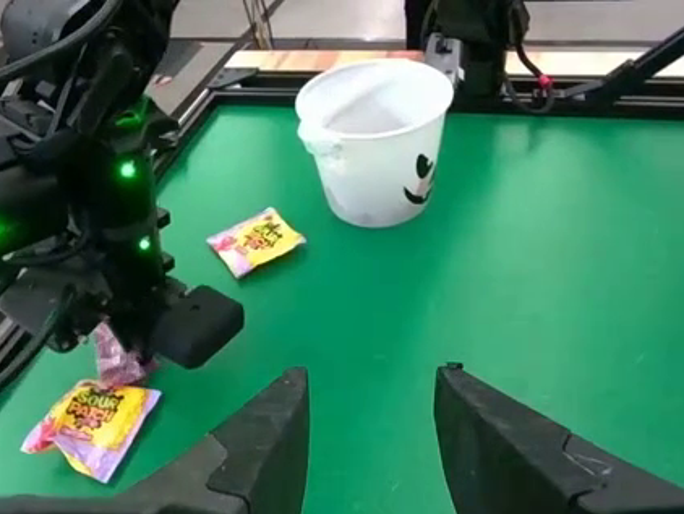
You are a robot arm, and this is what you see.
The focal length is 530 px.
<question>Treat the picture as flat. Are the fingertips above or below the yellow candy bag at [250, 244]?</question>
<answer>below</answer>
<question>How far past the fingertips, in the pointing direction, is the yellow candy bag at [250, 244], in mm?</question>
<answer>420 mm</answer>
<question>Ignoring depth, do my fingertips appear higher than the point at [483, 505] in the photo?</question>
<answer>yes</answer>
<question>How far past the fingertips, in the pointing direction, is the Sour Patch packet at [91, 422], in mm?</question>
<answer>251 mm</answer>
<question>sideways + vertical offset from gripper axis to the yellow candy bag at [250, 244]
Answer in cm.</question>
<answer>left by 8.7 cm; down by 7.5 cm</answer>
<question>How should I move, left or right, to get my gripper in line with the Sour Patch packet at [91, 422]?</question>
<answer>left</answer>
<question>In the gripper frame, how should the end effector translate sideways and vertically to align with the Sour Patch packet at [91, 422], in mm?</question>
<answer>left by 193 mm; down by 175 mm</answer>
